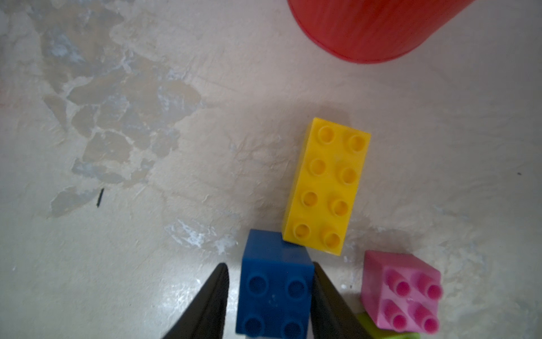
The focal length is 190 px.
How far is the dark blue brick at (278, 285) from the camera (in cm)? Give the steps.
True span ≈ 3.1 cm
Opposite edges: (239, 282), (311, 289)
Span in the image = √((311 − 239)² + (289 − 282)²) = 72 px
Depth = focal length × true span ÷ span in the image = 190 × 3.1 ÷ 72 = 8.2 cm
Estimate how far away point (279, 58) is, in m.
0.121
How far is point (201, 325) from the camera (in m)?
0.063
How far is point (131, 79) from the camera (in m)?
0.121
